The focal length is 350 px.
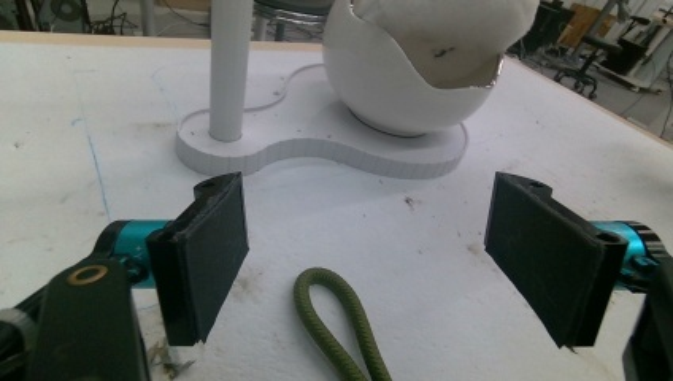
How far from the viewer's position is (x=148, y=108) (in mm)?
246

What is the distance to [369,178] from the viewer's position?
250 mm

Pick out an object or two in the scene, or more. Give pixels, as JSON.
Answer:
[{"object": "olive-green braided cord", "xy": [359, 319]}]

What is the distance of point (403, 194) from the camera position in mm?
245

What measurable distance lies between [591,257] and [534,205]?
1.9 centimetres

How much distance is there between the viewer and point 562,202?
0.979 feet

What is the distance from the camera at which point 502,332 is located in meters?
0.18

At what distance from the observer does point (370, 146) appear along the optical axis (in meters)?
0.26

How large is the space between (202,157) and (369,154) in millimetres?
113

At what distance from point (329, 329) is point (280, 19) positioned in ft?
3.55

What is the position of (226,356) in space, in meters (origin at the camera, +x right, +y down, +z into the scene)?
(-0.043, 0.065, 0.135)

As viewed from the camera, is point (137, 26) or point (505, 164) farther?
point (137, 26)

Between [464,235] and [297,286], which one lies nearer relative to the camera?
[297,286]

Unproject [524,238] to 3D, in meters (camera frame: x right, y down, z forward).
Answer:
(0.048, 0.012, 0.088)

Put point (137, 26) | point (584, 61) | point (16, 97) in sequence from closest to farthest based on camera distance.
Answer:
point (16, 97), point (137, 26), point (584, 61)

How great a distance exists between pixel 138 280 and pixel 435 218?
0.20 meters

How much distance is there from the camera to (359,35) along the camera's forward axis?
0.22 meters

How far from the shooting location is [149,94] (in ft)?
0.85
